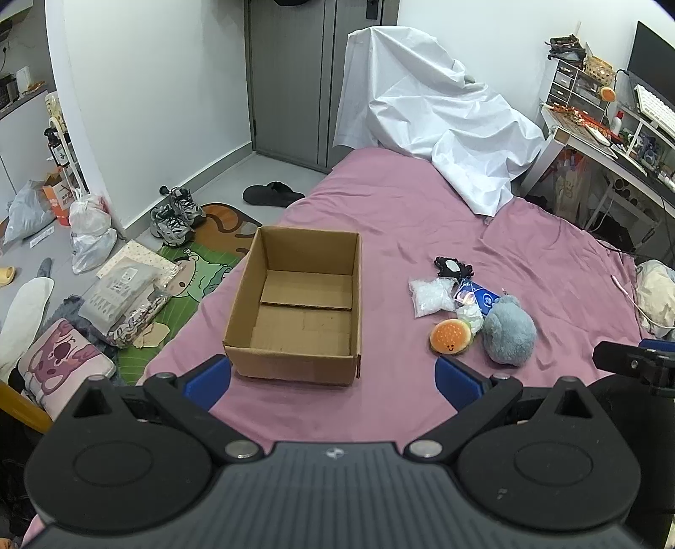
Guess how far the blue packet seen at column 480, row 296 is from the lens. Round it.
18 inches
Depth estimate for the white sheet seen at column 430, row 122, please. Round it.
32 inches
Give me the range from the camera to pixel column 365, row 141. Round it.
36 inches
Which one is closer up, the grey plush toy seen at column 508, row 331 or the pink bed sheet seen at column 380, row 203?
the grey plush toy
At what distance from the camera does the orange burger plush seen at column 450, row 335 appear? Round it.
16 inches
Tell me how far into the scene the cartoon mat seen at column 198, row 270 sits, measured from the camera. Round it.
43 inches
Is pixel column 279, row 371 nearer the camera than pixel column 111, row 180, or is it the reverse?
pixel column 279, row 371
